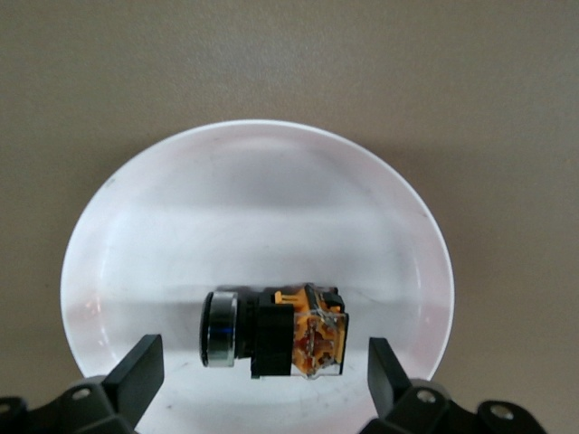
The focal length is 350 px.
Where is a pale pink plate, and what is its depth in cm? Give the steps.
Location: (254, 199)
Endpoints: (61, 277), (452, 277)
Size in the image = 452 - 61 = 391 px
Physical size ~ 18.0 cm
Distance = focal length * physical size / size in the image = 350 * 18.0 / 391 = 16.1 cm
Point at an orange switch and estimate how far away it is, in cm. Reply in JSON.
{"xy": [276, 330], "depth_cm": 15.6}
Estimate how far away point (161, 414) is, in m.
0.191
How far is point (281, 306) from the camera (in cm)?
16.0
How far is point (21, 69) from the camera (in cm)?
15.2
